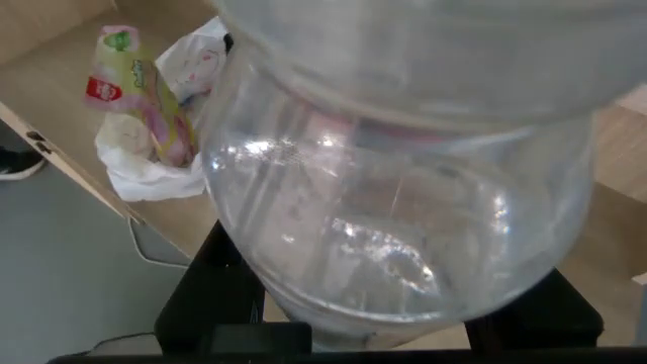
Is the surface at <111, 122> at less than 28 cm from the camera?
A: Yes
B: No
B

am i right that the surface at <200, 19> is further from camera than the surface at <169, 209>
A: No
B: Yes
B

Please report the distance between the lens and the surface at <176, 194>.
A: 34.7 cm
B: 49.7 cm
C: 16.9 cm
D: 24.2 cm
B

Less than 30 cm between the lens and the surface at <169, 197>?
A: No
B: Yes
A

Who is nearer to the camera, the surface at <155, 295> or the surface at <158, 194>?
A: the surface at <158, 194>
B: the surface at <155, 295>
A

